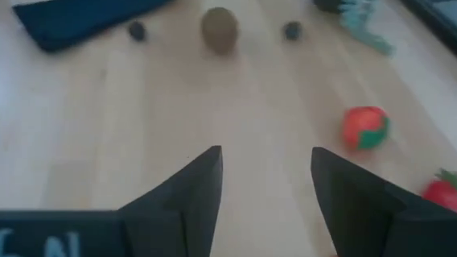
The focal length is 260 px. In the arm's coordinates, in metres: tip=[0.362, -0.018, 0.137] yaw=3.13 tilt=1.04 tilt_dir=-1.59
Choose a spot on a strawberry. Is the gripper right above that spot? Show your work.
Strawberry: at (446, 193)
Spot straight below the gripper: (251, 251)
Error right in the image ≈ 0.169 m
Error up in the image ≈ 0.039 m
Image right, in the arm's axes = (cos(yaw), sin(yaw)) = (cos(3.13), sin(3.13)) = (-1.000, 0.012)
Image up, in the arm's axes = (-sin(yaw), cos(yaw)) = (-0.012, -1.000)
Move = error right × image right + error up × image up = 0.169 × (-1.000, 0.012) + 0.039 × (-0.012, -1.000) = (-0.169, -0.037) m
Target = tip + move = (0.362, -0.018) + (-0.169, -0.037) = (0.193, -0.055) m
Length of the move = √((-0.169)² + (-0.037)²) = 0.173 m
Lined up (within 0.02 m)? 0.173 ≥ 0.02, so no
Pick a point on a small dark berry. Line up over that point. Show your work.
Small dark berry: at (136, 28)
Spot straight below the gripper: (251, 251)
Error right in the image ≈ -0.154 m
Error up in the image ≈ 0.275 m
Image right, in the arm's axes = (cos(yaw), sin(yaw)) = (cos(3.13), sin(3.13)) = (-1.000, 0.012)
Image up, in the arm's axes = (-sin(yaw), cos(yaw)) = (-0.012, -1.000)
Move = error right × image right + error up × image up = -0.154 × (-1.000, 0.012) + 0.275 × (-0.012, -1.000) = (0.151, -0.277) m
Target = tip + move = (0.362, -0.018) + (0.151, -0.277) = (0.513, -0.295) m
Length of the move = √(0.151² + (-0.277)²) = 0.315 m
Lined up to begin with (within 0.02 m)? 0.315 ≥ 0.02, so no
